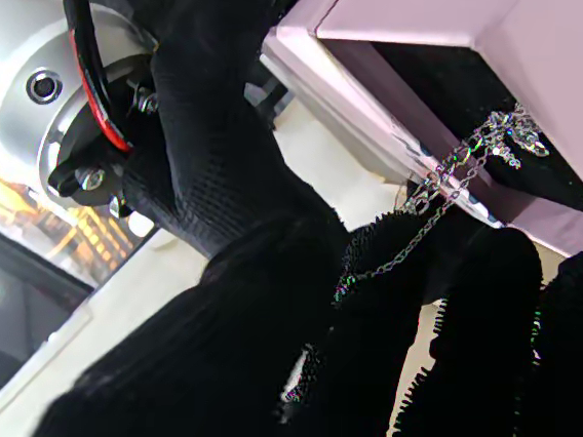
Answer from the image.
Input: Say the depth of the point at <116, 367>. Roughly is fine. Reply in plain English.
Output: Somewhere near 79 millimetres.
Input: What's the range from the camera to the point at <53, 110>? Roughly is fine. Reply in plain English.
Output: 215 millimetres, roughly.
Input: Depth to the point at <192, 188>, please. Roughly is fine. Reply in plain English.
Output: Looks like 181 millimetres.
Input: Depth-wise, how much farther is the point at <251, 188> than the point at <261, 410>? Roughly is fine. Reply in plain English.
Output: The point at <251, 188> sits 95 millimetres further back.
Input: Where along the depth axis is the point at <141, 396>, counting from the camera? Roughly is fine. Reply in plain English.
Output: I'd estimate 76 millimetres.
